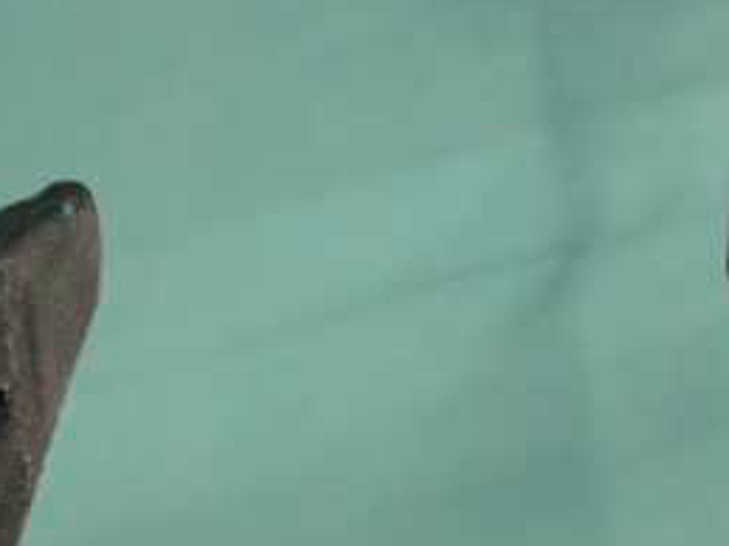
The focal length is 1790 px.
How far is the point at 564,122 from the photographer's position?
0.461 metres

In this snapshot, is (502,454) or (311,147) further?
(502,454)

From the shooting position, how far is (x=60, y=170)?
437 millimetres

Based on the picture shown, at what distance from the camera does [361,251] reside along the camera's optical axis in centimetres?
46.5

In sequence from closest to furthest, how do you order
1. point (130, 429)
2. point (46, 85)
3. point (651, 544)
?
point (46, 85) < point (130, 429) < point (651, 544)

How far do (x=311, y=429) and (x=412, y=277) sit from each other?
0.051 meters

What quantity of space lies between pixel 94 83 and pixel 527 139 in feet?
0.368

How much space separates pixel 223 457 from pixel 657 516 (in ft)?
0.432

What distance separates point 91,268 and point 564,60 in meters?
0.304

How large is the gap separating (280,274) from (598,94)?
0.094 m

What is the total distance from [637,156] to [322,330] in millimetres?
95

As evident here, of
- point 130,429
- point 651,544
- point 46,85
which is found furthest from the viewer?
point 651,544

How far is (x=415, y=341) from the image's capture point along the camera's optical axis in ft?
1.579

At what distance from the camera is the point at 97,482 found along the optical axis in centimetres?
48.0

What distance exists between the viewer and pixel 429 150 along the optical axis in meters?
0.456

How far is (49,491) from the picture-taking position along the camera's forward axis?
1.569ft

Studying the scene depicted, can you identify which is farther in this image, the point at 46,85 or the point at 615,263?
the point at 615,263

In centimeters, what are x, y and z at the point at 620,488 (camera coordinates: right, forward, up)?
(7.4, 51.8, -6.2)

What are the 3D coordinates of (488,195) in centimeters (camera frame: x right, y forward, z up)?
(3.2, 46.6, 2.0)

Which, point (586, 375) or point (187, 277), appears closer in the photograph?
point (187, 277)

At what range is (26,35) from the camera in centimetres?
42.0

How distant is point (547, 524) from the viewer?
518 millimetres

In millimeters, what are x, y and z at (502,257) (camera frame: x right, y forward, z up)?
(37, 475, 4)
